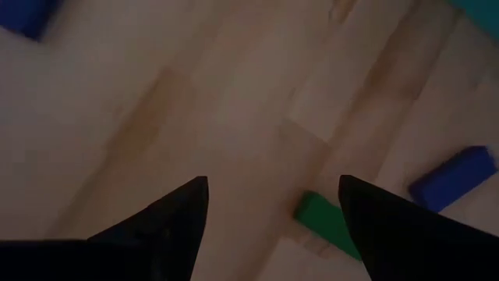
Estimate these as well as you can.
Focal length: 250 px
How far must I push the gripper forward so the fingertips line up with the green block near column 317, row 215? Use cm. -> 6.3 centimeters
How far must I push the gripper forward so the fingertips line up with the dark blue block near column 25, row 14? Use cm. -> 8.3 centimeters
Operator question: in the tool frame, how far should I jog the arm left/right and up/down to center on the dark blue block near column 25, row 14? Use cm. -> left: 15.6 centimeters, up: 7.8 centimeters
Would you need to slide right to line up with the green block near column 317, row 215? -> yep
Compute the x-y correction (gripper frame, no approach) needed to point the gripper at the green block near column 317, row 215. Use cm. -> right: 3.9 centimeters, down: 6.0 centimeters
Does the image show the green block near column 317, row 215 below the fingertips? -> yep
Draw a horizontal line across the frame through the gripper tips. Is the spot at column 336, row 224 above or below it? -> below
